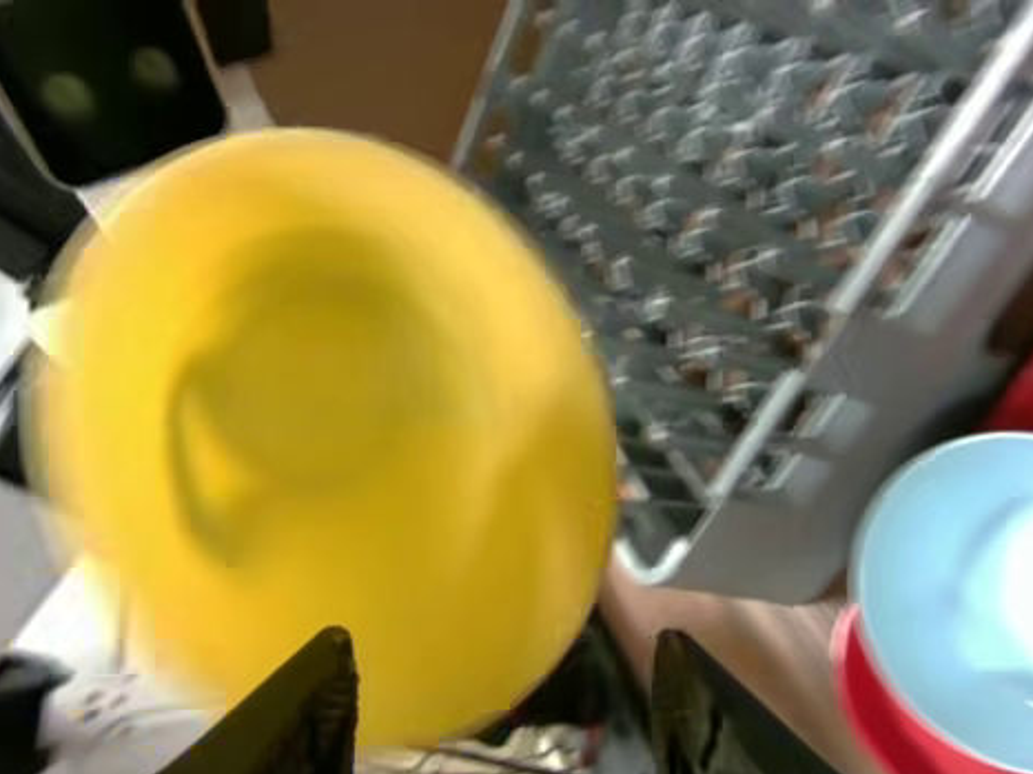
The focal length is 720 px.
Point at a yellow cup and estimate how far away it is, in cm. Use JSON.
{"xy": [324, 413], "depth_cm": 13.3}
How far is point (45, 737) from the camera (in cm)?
36.6
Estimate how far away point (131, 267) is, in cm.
11.2
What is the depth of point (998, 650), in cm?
29.7
